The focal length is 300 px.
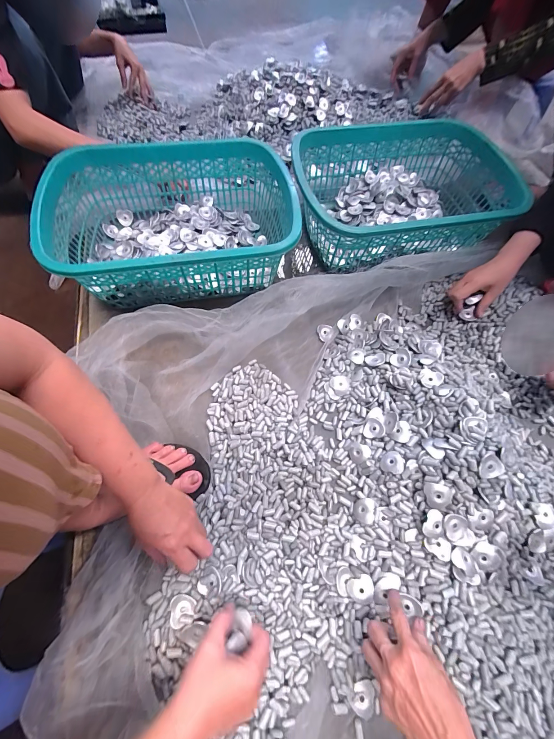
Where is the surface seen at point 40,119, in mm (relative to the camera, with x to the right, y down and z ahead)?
(-497, -525, 623)

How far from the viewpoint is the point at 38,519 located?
0.211 meters

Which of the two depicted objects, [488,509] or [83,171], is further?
[83,171]

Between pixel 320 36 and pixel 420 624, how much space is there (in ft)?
5.799

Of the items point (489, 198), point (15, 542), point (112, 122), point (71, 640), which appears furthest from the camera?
point (112, 122)

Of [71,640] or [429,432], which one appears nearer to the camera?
[71,640]

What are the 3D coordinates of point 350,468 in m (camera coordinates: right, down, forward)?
(0.122, 0.166, 0.495)

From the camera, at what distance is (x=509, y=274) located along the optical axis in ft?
1.793

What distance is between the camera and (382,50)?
123.2 centimetres

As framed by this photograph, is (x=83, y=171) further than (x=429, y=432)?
Yes

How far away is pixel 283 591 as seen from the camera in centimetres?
41.8

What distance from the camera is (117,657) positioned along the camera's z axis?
1.202 feet

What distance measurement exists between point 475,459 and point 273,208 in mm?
626

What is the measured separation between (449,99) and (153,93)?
0.890 m

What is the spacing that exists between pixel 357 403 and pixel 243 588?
0.334 m

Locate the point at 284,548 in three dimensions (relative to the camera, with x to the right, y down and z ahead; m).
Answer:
(0.012, 0.268, 0.443)

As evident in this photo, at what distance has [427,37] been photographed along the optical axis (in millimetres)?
881

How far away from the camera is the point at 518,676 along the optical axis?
0.362 metres

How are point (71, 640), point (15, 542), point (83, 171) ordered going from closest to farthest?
point (15, 542) < point (71, 640) < point (83, 171)

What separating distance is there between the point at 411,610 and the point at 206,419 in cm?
39.8

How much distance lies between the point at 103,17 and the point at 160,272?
184.4 centimetres

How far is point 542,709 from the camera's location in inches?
14.01

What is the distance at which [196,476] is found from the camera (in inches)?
18.07
